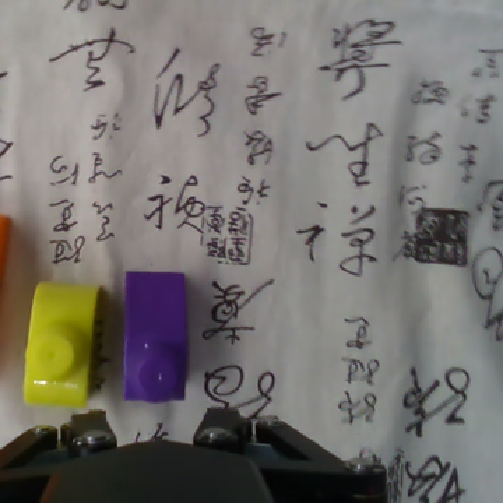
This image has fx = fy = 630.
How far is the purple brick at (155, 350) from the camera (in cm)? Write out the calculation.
Real span ≈ 6.6 cm
Edge pixels: (155, 401), (157, 273)
Span in pixels = √((157 - 155)² + (401 - 273)²) = 128 px
Depth = focal length · real span / span in pixels = 630 · 6.6 / 128 = 32.5 cm
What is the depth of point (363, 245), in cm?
34.8
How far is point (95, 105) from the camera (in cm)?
34.4
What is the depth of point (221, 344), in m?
0.34
